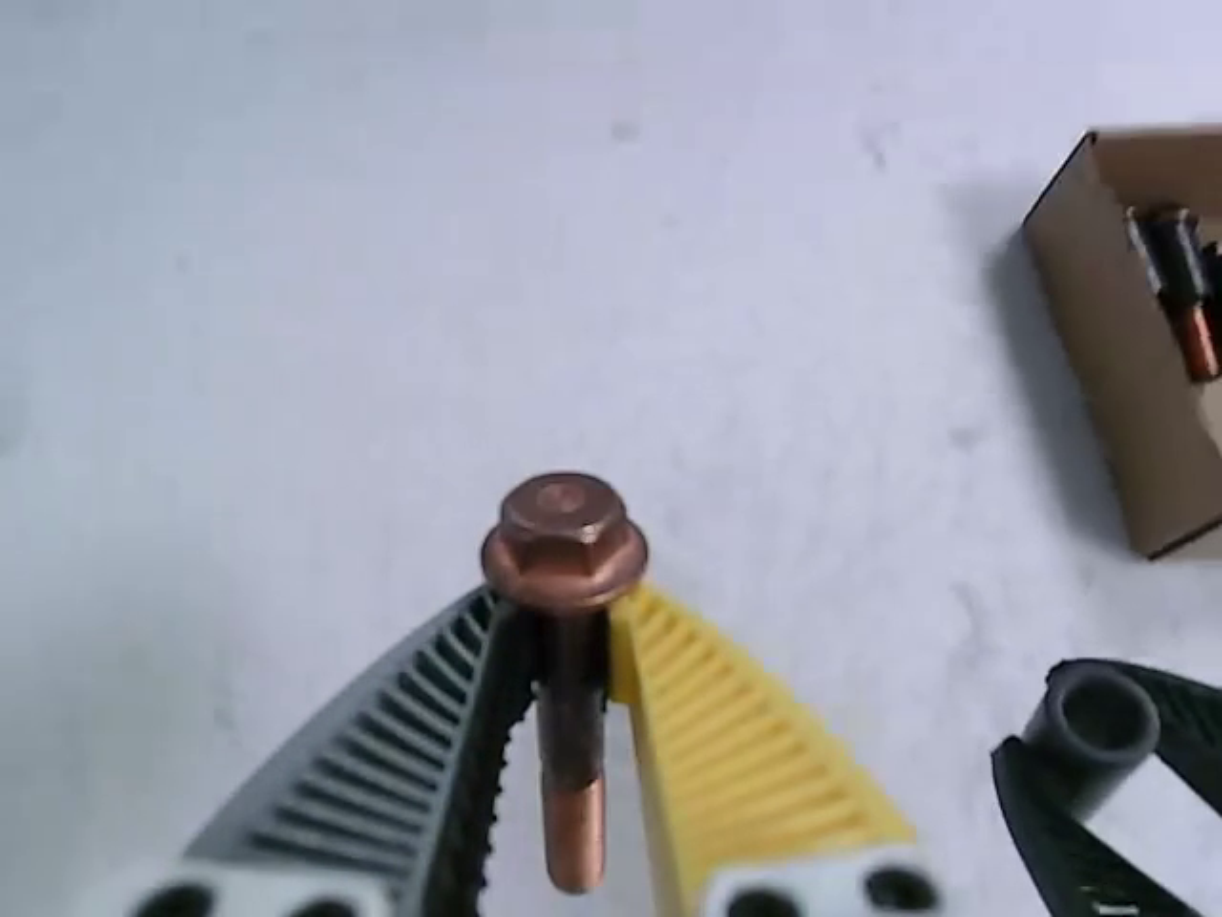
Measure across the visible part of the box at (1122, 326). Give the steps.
Physical span ≈ 13.9 cm
Edges: (1122, 130), (1122, 514)
Span in pixels = 514 − 130 = 384 px
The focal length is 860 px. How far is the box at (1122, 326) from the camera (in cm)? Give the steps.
Distance = focal length × physical span ÷ span in pixels = 860 × 13.9 ÷ 384 = 31.1 cm
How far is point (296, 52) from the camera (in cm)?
37.3
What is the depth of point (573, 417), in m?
0.31
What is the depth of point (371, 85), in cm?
36.7
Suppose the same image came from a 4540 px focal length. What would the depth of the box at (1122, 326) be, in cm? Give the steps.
Distance = focal length × physical span ÷ span in pixels = 4540 × 13.9 ÷ 384 = 164.3 cm
